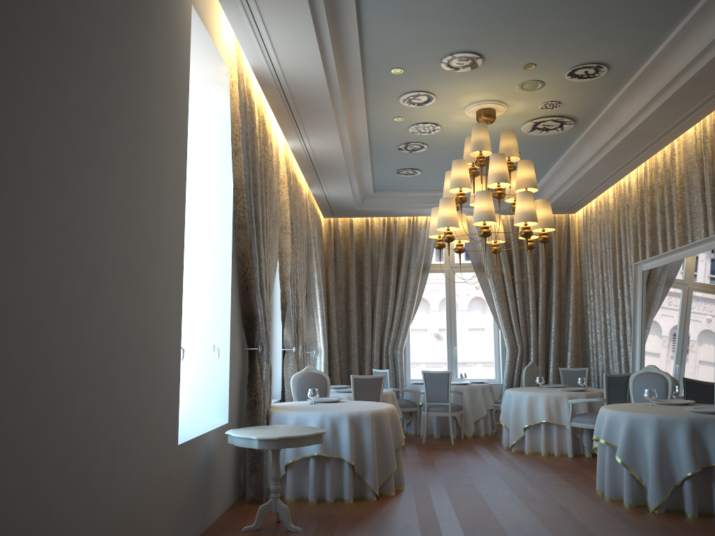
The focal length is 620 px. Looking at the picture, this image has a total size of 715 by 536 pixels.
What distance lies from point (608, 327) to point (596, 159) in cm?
330

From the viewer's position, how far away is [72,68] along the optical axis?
2.93 metres

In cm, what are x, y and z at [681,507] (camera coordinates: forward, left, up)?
(541, -283, -210)

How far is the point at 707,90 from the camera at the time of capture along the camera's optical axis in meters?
6.40

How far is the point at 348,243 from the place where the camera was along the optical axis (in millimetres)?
12325

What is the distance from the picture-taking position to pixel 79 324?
295cm

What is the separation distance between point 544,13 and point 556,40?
0.54 meters

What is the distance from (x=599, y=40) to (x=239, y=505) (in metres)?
5.52

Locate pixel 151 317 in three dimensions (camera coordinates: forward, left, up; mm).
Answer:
(3854, 1284, -311)

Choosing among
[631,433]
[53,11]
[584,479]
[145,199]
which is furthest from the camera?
[584,479]

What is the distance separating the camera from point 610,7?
531 centimetres

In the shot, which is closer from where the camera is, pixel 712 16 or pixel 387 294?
pixel 712 16

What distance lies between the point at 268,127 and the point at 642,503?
18.2 ft

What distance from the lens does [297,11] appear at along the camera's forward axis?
487 centimetres

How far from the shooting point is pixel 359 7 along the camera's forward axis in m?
5.28

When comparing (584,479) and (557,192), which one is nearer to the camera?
(584,479)

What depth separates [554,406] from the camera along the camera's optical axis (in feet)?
27.5

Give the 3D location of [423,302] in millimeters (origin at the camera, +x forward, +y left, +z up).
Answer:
(18941, -2018, -1057)

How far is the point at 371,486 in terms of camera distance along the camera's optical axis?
589 centimetres

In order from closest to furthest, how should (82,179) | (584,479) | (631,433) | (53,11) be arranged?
1. (53,11)
2. (82,179)
3. (631,433)
4. (584,479)

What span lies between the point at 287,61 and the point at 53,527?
14.2 ft

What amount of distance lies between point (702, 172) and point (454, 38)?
12.4ft

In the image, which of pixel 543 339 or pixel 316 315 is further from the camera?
pixel 543 339
